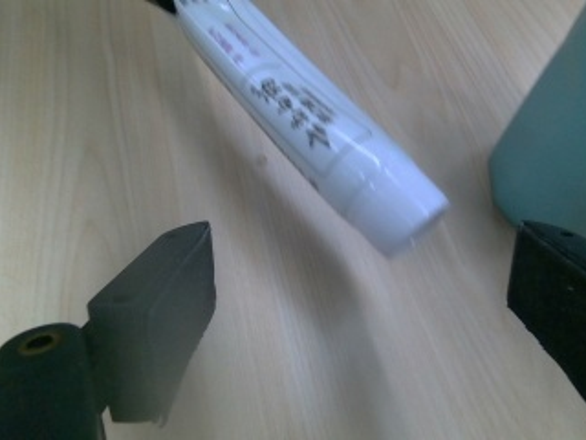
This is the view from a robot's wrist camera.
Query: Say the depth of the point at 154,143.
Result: 0.205 meters
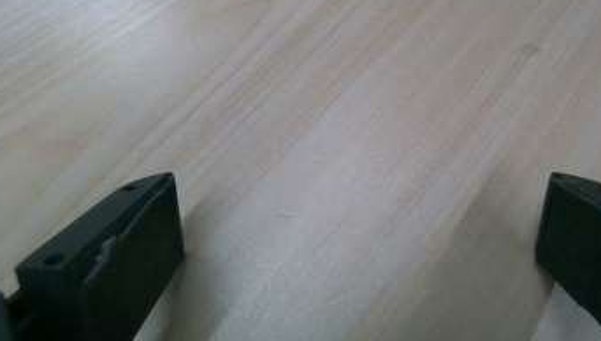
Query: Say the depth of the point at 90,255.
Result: 0.062 meters
